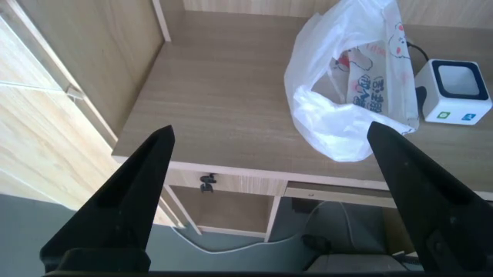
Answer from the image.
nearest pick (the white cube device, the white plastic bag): the white cube device
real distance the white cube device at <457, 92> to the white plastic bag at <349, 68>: 196 millimeters
